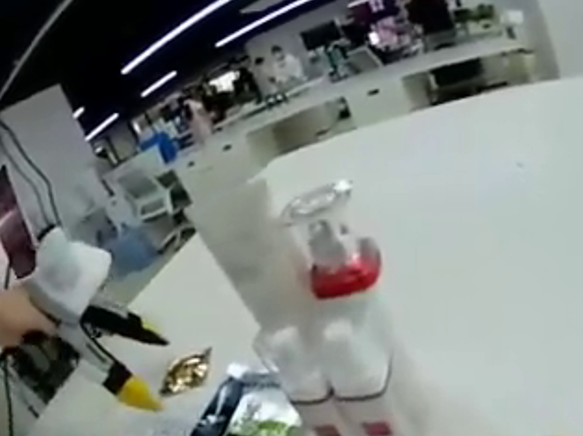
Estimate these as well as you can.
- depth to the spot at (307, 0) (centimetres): 479
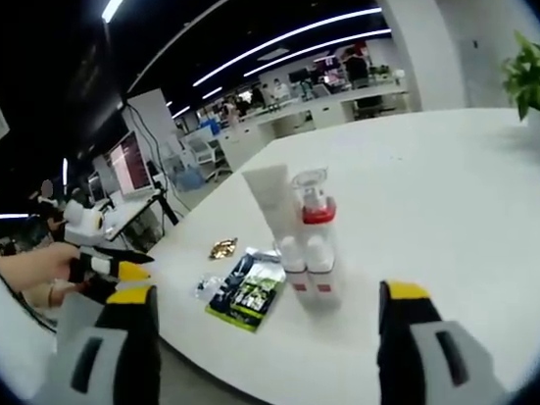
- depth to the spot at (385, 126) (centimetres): 77
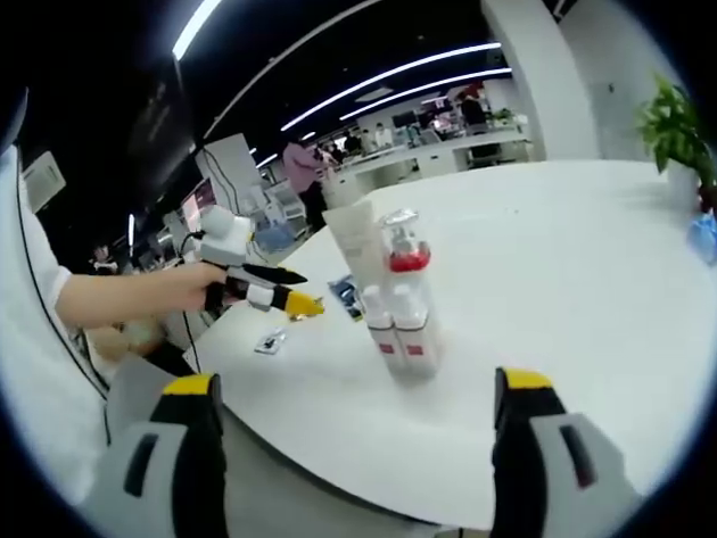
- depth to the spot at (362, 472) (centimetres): 16
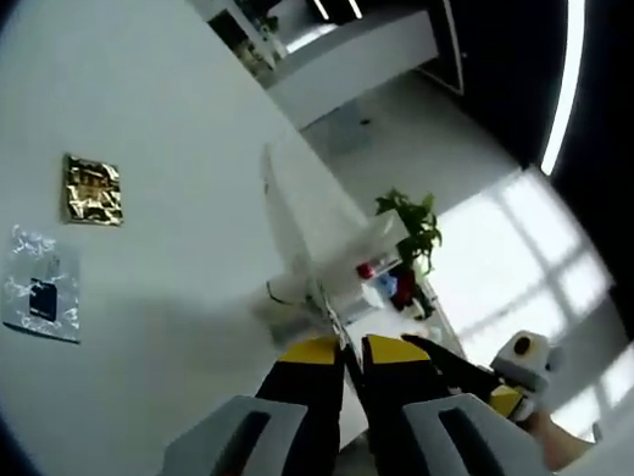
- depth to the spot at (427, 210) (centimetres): 108
